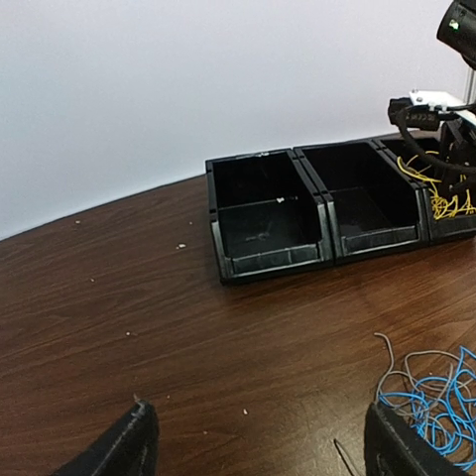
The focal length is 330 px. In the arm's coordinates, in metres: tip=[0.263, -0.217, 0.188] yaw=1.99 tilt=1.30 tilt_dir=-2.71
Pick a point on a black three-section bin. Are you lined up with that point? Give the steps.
Black three-section bin: at (292, 210)
Going straight down, the gripper lands: below the picture
Offset right in the picture ≈ 0.035 m
Offset up in the picture ≈ 0.352 m
Picture right, in the arm's axes = (cos(yaw), sin(yaw)) = (cos(1.99), sin(1.99)) = (-0.407, 0.913)
Picture up, in the arm's axes = (-sin(yaw), cos(yaw)) = (-0.913, -0.407)
Move = offset right · picture right + offset up · picture up = 0.035 · (-0.407, 0.913) + 0.352 · (-0.913, -0.407) = (-0.336, -0.111) m
Goal = tip + move = (0.263, -0.217) + (-0.336, -0.111) = (-0.073, -0.328) m
Distance to move = √((-0.336)² + (-0.111)²) = 0.354 m
Lined up (within 0.02 m)? 0.354 ≥ 0.02, so no
